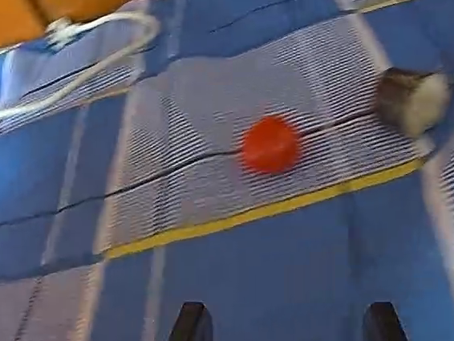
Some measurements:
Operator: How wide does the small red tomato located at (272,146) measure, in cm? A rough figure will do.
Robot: That'd be about 3 centimeters.
